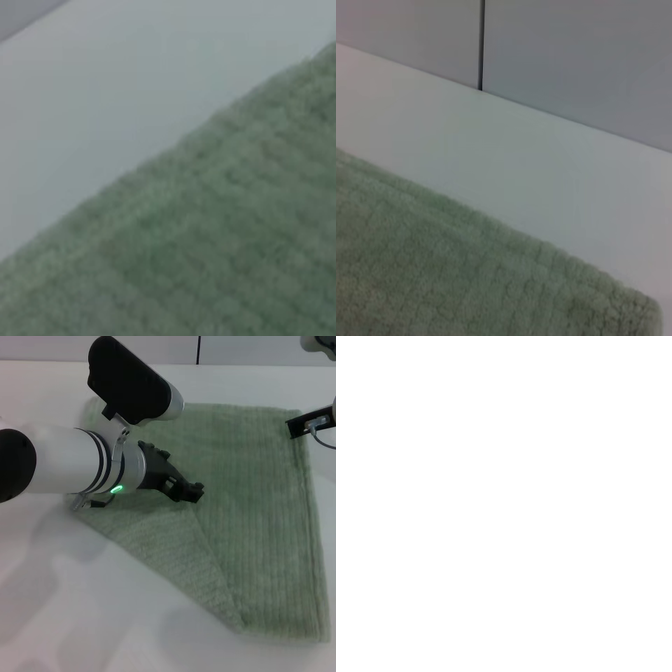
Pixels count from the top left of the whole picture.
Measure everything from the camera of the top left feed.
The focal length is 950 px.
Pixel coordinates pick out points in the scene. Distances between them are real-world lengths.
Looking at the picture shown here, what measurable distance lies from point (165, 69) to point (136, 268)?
11.2 centimetres

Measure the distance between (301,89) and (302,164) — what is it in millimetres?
39

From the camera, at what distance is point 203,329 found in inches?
11.33

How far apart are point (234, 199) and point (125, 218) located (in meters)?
0.038

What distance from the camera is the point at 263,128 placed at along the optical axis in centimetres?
34.8

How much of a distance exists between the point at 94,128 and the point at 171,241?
0.242ft

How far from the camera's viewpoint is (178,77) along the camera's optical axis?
38.7 cm

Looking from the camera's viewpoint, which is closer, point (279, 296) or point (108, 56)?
point (279, 296)

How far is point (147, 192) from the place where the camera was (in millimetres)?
332

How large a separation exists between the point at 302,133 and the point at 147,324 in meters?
0.098

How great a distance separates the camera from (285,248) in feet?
1.010

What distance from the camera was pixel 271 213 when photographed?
0.319 metres

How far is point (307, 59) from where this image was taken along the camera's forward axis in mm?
370

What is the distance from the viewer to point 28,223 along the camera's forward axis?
334mm

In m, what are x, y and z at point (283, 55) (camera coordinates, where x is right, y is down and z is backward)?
(0.047, -0.046, -0.391)

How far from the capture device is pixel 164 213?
1.061ft

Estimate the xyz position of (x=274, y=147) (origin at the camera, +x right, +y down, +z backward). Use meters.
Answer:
(0.038, -0.008, -0.341)

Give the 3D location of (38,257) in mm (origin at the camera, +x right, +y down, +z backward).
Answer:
(-43, 30, -316)

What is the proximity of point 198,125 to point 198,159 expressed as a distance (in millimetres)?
26

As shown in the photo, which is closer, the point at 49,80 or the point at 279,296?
the point at 279,296
